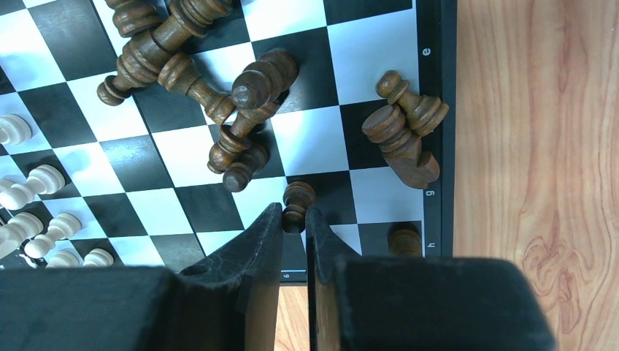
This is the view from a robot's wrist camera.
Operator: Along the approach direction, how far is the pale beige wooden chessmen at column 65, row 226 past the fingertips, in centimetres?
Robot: 1.5 centimetres
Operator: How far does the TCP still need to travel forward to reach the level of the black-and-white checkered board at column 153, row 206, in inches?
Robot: 0.7 inches
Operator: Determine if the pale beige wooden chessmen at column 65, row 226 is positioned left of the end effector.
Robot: Yes
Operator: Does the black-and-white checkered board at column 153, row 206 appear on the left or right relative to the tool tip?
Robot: Left
